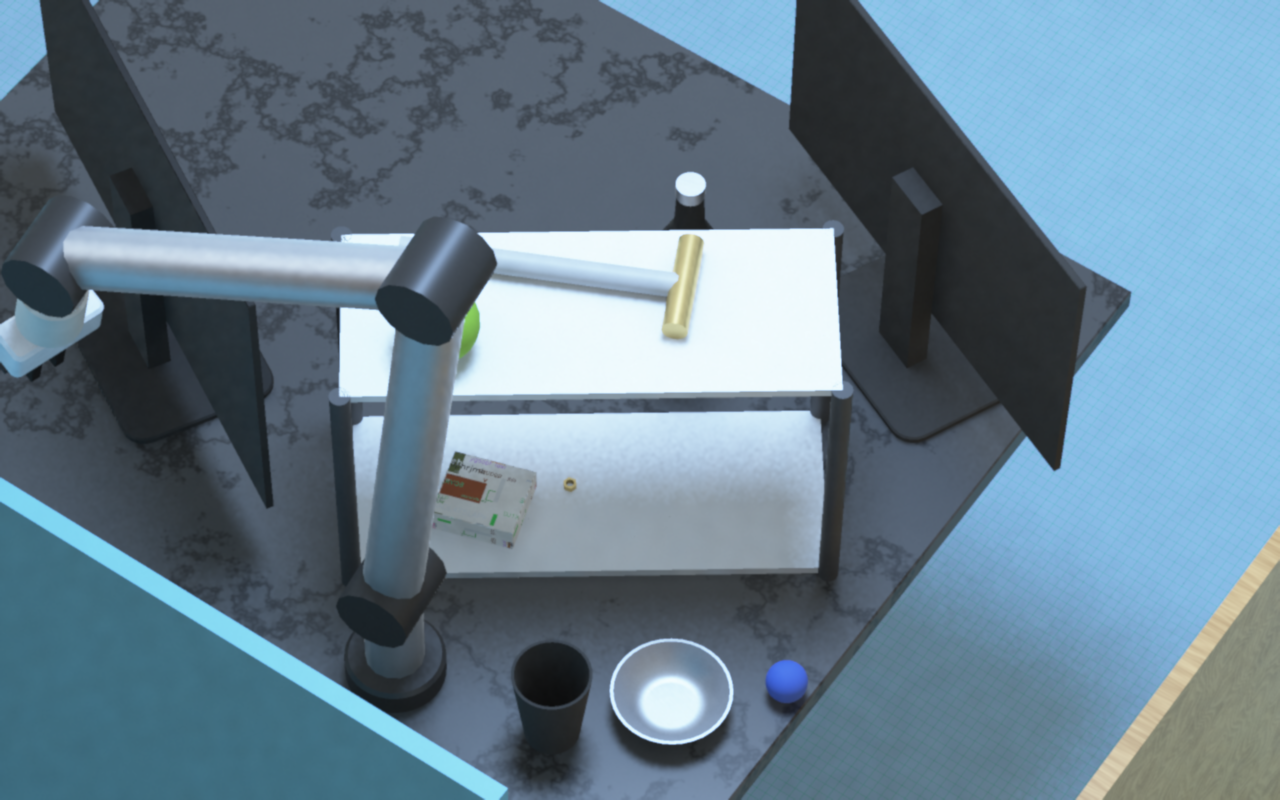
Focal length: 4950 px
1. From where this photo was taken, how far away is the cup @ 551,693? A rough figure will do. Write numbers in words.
four hundred ninety-six centimetres
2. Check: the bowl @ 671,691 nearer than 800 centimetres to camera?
yes
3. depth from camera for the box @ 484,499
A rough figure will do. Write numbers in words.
five hundred seven centimetres
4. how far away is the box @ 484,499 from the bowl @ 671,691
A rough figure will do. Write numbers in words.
twenty-eight centimetres
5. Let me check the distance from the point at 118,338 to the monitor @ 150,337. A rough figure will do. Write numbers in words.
eight centimetres
